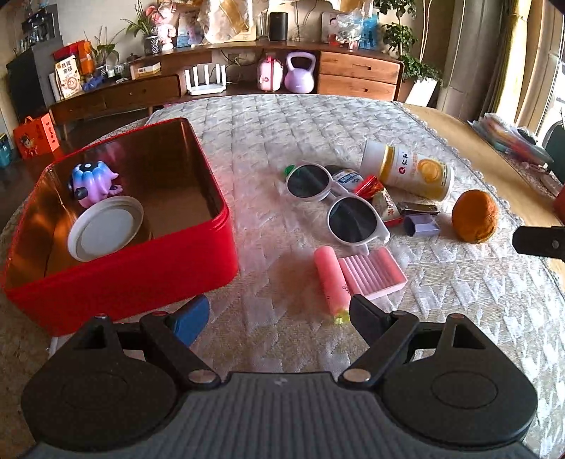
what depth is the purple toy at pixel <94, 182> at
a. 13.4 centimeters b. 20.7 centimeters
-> b
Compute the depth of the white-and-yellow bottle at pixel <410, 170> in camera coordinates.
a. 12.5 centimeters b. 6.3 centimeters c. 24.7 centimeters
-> c
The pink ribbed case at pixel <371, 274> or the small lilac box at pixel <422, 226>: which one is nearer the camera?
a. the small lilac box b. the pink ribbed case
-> b
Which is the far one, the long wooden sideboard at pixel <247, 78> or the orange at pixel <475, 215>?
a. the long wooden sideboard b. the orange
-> a
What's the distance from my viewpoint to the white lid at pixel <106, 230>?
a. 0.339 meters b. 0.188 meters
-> b
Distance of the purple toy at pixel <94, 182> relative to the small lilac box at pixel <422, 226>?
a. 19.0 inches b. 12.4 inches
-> b
